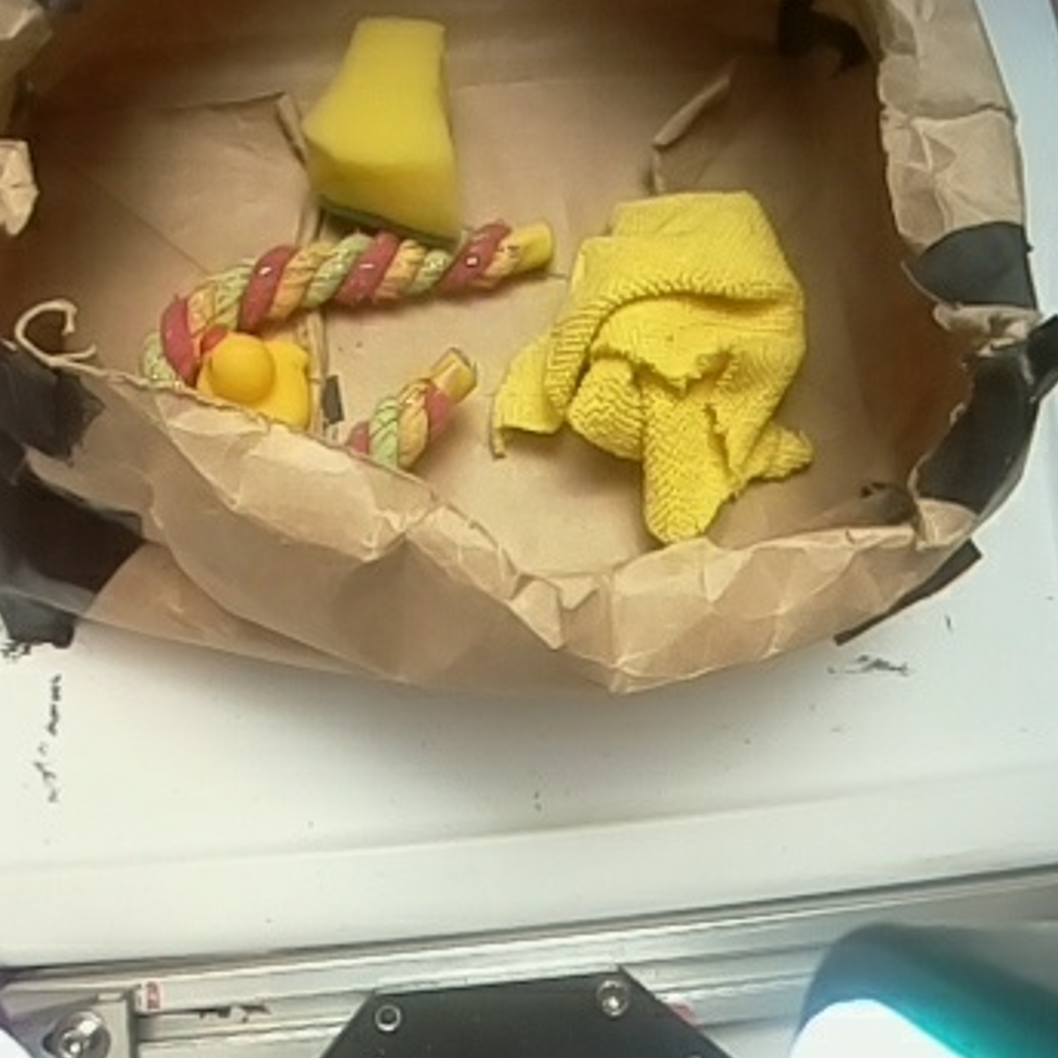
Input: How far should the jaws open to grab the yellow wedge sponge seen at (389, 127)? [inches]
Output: 1.5 inches
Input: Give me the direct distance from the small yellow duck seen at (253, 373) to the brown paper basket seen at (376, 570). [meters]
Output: 0.115 meters
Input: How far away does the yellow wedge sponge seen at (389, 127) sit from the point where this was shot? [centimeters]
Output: 26.9 centimeters
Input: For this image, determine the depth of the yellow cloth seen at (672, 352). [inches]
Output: 10.1 inches
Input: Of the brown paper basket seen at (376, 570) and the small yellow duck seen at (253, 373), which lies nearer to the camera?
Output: the brown paper basket
